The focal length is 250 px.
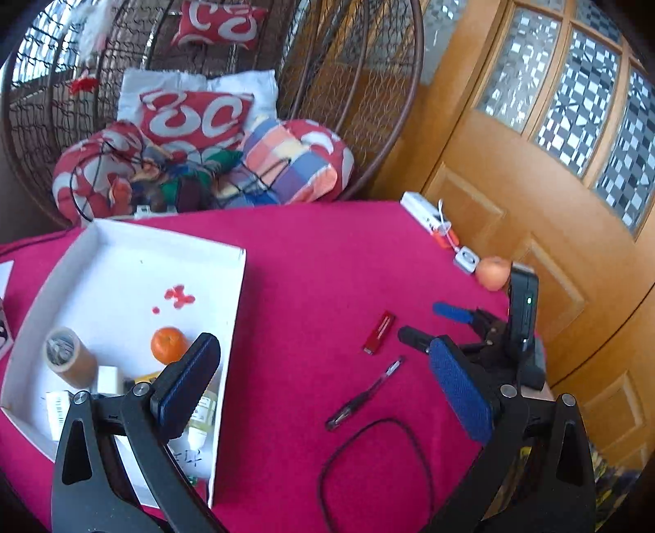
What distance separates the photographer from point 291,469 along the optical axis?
0.605ft

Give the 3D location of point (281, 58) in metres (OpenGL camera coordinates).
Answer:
(-0.162, 0.789, -0.694)

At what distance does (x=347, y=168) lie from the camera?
535 millimetres

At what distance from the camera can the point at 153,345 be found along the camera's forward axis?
197 millimetres

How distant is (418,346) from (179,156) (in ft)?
2.445

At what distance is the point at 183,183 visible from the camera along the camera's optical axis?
370 mm

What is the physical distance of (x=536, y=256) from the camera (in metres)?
0.457

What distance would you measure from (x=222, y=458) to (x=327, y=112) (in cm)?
88.3

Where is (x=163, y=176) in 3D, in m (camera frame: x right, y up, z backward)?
(-0.410, 0.234, -0.519)

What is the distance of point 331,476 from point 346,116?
83.8 centimetres

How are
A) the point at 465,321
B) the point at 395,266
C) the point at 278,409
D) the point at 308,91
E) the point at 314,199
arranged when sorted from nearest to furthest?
the point at 278,409
the point at 465,321
the point at 395,266
the point at 314,199
the point at 308,91

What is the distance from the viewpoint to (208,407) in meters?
0.187

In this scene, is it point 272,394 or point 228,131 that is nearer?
point 272,394

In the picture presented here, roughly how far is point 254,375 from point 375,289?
235 millimetres

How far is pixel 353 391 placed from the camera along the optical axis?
267 millimetres

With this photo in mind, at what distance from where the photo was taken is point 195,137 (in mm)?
611

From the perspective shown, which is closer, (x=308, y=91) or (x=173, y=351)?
(x=173, y=351)
